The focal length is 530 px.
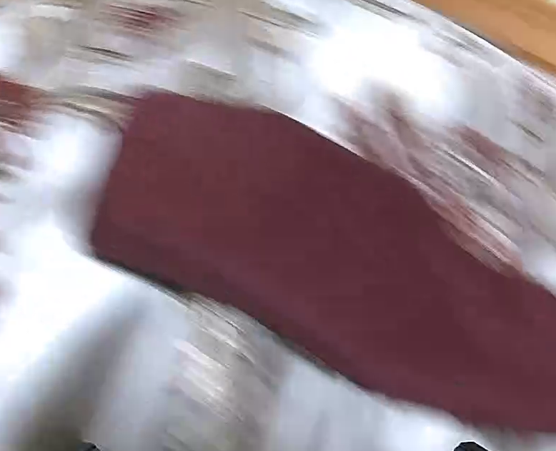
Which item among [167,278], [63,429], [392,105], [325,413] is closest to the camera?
[63,429]

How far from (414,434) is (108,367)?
13.4 cm

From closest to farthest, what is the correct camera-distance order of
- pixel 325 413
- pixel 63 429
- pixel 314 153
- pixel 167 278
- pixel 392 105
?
pixel 63 429 < pixel 167 278 < pixel 325 413 < pixel 314 153 < pixel 392 105

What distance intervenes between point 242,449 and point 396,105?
21.3cm

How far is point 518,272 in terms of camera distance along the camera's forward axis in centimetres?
30.5

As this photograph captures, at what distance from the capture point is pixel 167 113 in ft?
0.710

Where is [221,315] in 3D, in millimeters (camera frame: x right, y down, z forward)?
(-21, 32, 192)

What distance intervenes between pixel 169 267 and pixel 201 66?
0.114 meters

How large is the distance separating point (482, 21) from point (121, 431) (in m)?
0.434

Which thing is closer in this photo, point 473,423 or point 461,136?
point 473,423

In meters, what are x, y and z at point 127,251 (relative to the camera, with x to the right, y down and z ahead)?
(-0.052, 0.008, 0.179)

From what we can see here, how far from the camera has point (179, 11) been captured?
0.922ft

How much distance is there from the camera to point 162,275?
184 millimetres

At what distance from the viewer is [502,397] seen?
0.234 metres

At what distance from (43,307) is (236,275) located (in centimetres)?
6.9

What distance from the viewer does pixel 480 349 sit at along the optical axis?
24.9 centimetres

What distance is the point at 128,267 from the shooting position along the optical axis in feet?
0.597

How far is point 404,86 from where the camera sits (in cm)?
31.5

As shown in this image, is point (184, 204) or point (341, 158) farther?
point (341, 158)

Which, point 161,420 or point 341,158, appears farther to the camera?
point 341,158

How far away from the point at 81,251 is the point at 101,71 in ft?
0.330

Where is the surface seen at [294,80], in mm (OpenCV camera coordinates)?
(8, -73, 262)

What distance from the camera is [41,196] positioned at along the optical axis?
0.186 metres
